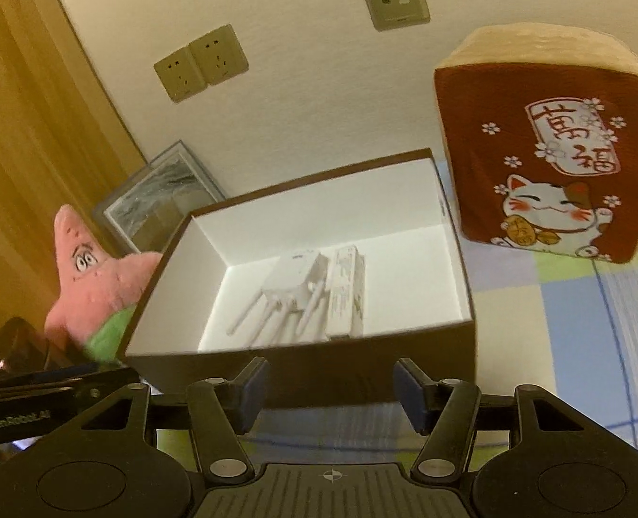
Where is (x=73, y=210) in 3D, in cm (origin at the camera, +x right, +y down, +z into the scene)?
(-38.0, -8.0, 45.2)

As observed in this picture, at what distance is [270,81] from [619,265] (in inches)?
22.21

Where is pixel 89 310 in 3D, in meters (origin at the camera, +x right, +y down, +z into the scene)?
(-0.318, 0.066, 0.412)

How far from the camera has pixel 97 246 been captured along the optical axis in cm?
47.7

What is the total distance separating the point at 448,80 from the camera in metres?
0.287

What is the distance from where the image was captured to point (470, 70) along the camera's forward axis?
0.269 meters

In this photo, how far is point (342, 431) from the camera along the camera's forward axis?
30.4 cm

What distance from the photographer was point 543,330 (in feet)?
0.971

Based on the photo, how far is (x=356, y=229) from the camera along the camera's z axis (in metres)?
0.473

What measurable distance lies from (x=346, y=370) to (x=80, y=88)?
2.205ft

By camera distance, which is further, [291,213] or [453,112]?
[291,213]

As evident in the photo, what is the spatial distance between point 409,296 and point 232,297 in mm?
251

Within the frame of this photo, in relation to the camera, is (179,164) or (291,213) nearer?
(291,213)

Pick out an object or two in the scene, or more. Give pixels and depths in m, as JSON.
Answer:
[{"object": "checked cloth", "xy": [618, 331], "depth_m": 0.254}]

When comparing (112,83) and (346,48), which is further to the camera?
(112,83)

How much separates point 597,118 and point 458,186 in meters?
0.176

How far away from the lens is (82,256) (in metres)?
0.452

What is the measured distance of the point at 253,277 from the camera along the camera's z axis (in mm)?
511
